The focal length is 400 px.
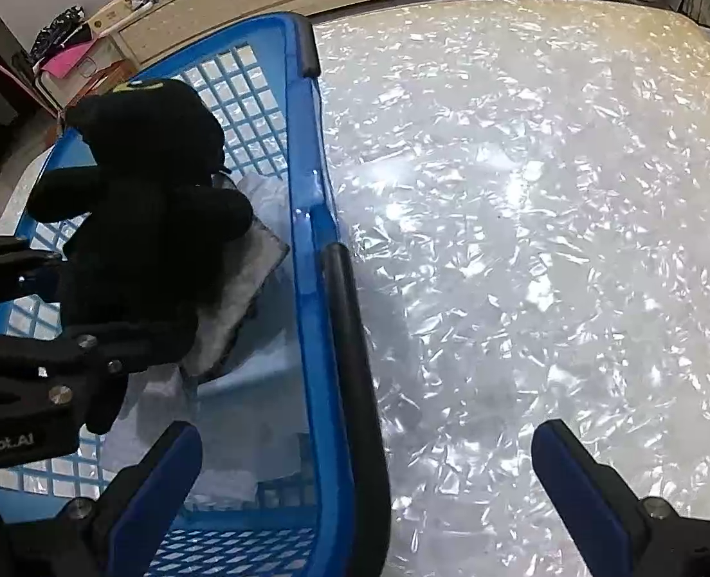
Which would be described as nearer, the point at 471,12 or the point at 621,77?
the point at 621,77

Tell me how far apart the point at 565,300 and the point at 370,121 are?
23.6 centimetres

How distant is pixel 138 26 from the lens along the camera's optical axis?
126.0cm

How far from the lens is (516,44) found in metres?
0.364

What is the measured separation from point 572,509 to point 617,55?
1.589 feet

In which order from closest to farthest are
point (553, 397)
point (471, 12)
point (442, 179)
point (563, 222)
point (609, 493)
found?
1. point (609, 493)
2. point (553, 397)
3. point (563, 222)
4. point (442, 179)
5. point (471, 12)

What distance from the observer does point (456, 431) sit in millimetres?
209

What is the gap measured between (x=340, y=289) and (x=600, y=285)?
8.23 inches

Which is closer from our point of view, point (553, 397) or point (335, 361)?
point (335, 361)

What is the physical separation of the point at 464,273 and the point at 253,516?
0.206 m

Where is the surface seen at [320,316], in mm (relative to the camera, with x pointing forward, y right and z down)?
(95, -8, 7)

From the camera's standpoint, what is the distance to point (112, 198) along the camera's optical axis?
0.147m

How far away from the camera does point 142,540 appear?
66 millimetres

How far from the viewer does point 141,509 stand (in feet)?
0.227

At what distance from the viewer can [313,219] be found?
4.30 inches

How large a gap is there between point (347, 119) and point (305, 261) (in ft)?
0.979

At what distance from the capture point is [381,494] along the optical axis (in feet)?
0.248

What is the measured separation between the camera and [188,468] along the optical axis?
9.6cm

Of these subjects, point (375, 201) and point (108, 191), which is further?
point (375, 201)

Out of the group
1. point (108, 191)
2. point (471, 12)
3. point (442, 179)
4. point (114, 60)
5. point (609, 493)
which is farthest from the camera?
point (114, 60)

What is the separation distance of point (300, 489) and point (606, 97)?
16.75 inches

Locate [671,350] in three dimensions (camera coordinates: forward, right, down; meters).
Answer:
(0.194, 0.206, 0.038)

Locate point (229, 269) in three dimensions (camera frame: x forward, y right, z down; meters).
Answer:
(0.184, -0.060, -0.009)
